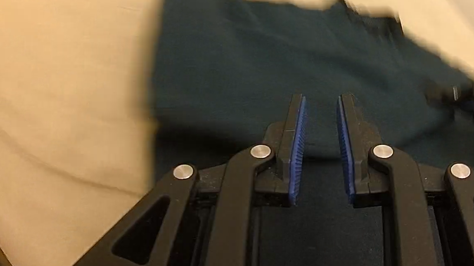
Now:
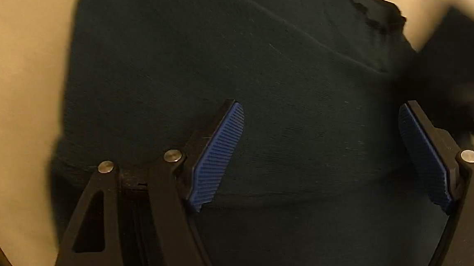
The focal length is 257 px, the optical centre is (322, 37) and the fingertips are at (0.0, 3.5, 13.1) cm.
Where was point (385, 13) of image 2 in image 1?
[381, 20]
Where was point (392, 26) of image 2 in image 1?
[392, 28]
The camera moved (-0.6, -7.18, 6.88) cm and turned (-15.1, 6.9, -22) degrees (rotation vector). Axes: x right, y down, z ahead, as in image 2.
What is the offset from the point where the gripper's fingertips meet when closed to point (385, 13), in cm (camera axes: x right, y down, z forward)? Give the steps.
In image 1: (381, 20)
Lens distortion: small
Without the rotation = (381, 20) rotated by (15.1, -6.9, 22) degrees = (367, -30)
Parallax in y = -30 − 13 = -43 px
Pixels from centre = -30 − 37 = -67 px
Depth = (focal length × move down − pixels from centre × move ahead) ÷ parallax = (257 × (-7.18) − (-67) × 6.88) ÷ (-43) = (-1845.26 − (-460.96)) ÷ (-43) = -1384.3 ÷ (-43) = 32.2 cm
Right of the camera ≈ 8.1 cm
Down from the camera ≈ -3.1 cm
From the fingertips = (right, down, depth) − fingertips = (8.1, -3.1, 32.2) − (0.0, 3.5, 13.1) = (8.1, -6.6, 19.1) cm
Between the fingers? no
